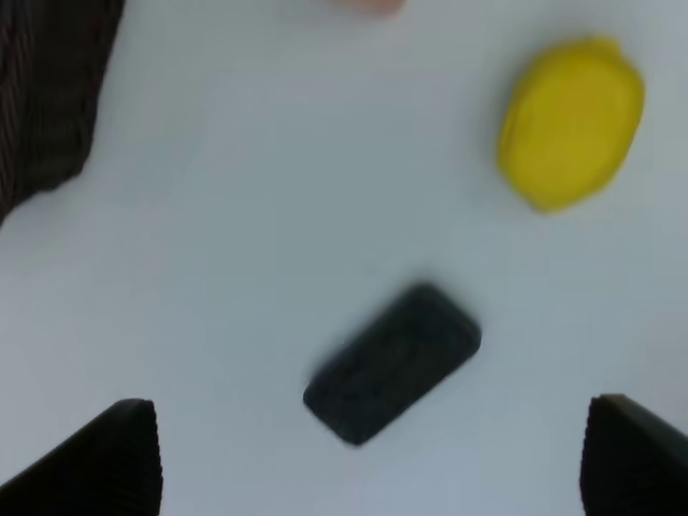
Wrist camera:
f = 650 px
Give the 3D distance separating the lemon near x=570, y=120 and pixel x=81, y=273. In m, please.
~0.324 m
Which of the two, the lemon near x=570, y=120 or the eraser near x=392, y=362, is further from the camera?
the eraser
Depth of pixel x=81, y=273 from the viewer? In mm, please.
~441 mm
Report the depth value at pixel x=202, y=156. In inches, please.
~15.6 in
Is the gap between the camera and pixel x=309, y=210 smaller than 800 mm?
yep
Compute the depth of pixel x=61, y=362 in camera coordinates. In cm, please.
~46.2 cm
